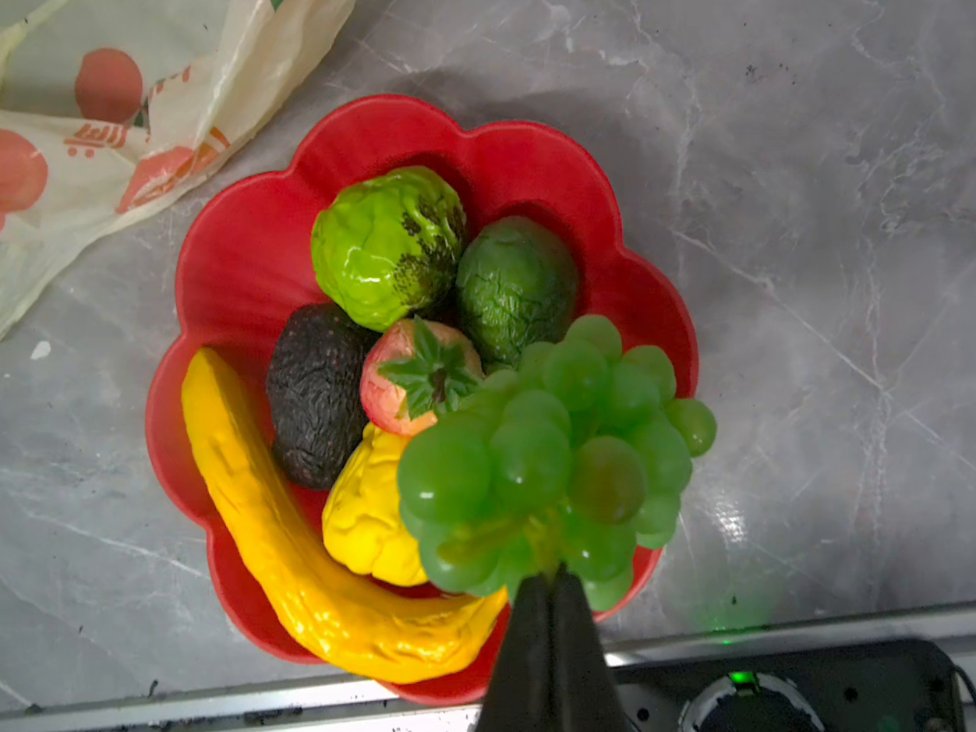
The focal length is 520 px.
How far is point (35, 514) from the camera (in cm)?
30.8
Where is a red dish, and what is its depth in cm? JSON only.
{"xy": [514, 167], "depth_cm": 25.0}
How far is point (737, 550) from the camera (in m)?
0.27
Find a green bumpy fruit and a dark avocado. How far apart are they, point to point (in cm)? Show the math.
Green bumpy fruit: pixel (390, 232), depth ≈ 21.7 cm
Dark avocado: pixel (322, 346), depth ≈ 23.8 cm
Difference in the image plane ≈ 5.9 cm
Depth difference = 23.8 − 21.7 = 2.1 cm
Straight-line distance = √(difference in the image plane² + depth difference²) = √(5.9² + 2.1²) = 6.3 cm
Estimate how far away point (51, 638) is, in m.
0.30
